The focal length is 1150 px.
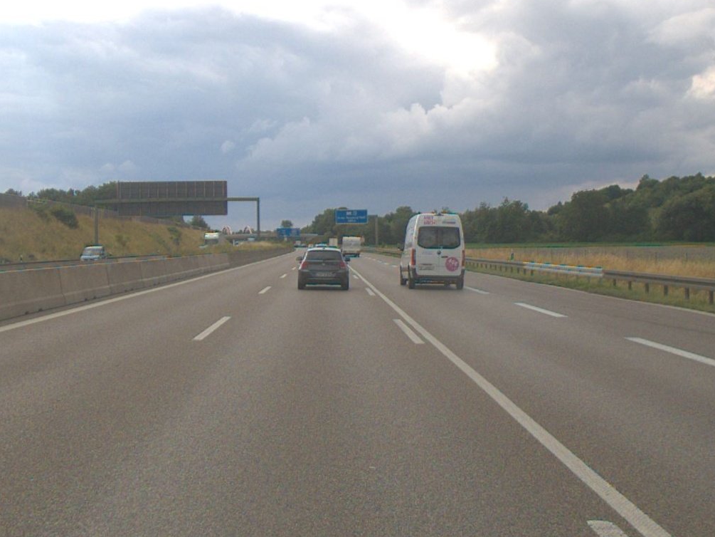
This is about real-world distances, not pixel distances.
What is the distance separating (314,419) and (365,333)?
35.6 ft

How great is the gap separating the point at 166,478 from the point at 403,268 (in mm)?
36937

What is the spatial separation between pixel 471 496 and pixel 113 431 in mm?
3621

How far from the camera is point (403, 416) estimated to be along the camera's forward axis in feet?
35.6

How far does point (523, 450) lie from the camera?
357 inches

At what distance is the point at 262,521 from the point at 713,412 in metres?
6.24

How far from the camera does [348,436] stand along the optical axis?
9734 mm

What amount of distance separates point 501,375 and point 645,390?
2039 mm

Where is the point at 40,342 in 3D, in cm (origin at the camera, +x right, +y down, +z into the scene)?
(-506, 113, 1832)

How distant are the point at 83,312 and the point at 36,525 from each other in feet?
67.9

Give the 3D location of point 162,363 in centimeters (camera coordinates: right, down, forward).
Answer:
(-259, 120, 1529)

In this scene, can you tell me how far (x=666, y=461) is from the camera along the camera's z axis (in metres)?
8.77

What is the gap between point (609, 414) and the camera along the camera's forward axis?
1116cm

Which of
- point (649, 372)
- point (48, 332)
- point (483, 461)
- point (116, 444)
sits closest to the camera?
point (483, 461)

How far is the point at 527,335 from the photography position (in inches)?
836

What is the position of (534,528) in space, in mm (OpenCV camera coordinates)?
(1000, 1398, 6528)

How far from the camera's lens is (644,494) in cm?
756

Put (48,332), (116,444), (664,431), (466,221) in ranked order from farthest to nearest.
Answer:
(466,221) > (48,332) > (664,431) > (116,444)

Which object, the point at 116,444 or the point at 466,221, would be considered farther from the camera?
the point at 466,221

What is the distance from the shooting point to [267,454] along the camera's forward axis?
879 centimetres

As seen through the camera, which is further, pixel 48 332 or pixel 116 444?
pixel 48 332

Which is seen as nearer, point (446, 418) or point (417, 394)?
point (446, 418)

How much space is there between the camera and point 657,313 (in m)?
28.0
